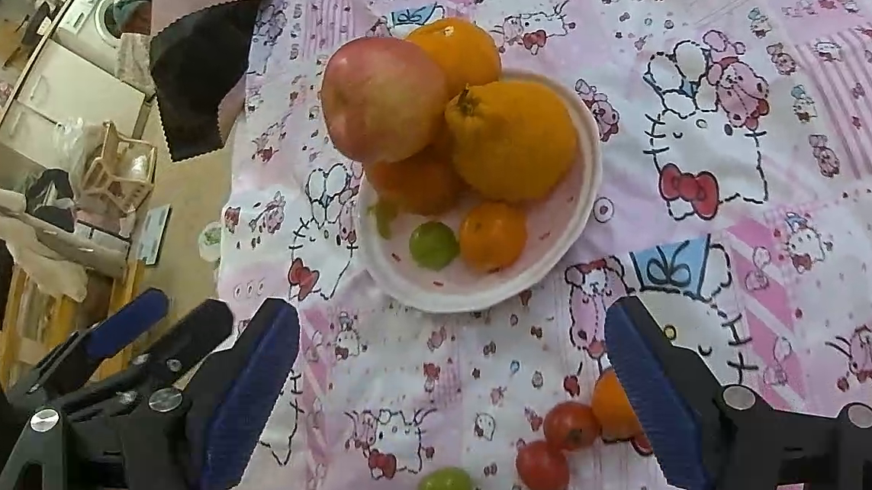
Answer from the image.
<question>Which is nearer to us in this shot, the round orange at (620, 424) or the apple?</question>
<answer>round orange</answer>
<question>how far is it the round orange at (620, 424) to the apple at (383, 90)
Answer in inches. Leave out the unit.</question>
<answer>8.8</answer>
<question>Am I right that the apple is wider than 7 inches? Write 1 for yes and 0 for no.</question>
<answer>0</answer>
